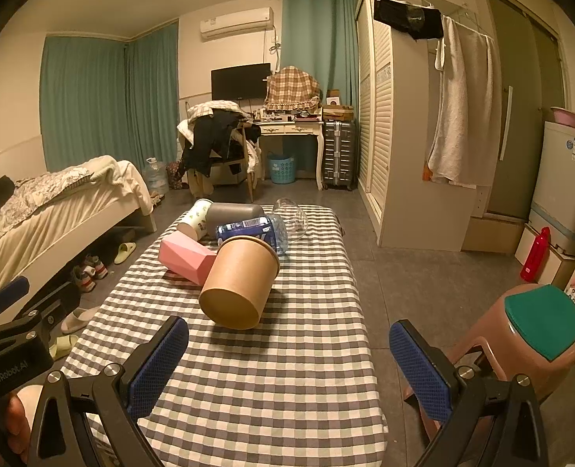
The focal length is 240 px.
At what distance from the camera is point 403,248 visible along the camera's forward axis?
4.591 ft

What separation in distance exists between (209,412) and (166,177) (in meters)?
2.976

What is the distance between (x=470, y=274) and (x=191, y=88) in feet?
11.473

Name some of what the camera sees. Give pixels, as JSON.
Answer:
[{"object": "clear glass", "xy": [292, 221]}, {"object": "red bottle", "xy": [535, 254]}]

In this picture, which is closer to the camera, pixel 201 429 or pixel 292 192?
pixel 201 429

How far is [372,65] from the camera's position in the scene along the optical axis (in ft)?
5.032

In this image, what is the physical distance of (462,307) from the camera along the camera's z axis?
90.9cm

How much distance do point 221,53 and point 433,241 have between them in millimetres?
3043

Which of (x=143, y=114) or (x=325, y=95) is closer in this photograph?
(x=325, y=95)

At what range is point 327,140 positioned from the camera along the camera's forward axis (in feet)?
7.369

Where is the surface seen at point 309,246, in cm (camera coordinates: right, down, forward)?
(3.9, 2.4, 44.0)

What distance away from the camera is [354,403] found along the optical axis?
0.589ft

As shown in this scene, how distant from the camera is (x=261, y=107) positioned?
2.547 meters

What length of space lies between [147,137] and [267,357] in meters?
3.806

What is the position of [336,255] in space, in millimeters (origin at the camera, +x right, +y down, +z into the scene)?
(85, 37, 412)

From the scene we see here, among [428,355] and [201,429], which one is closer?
[428,355]

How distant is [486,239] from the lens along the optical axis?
1.256 m

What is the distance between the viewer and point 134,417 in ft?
0.159
